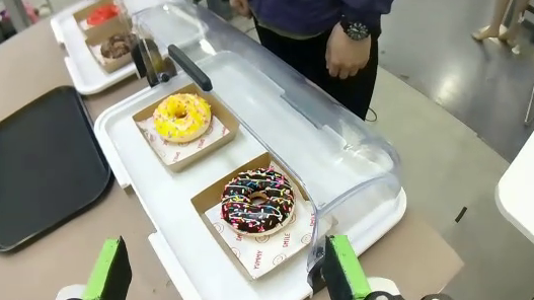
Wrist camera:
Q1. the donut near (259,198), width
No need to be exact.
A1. 4 in.

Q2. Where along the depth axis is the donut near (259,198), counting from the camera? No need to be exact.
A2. 18 in.

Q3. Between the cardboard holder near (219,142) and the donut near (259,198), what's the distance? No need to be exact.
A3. 5 in.

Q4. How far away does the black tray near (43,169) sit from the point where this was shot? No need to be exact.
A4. 23 in.

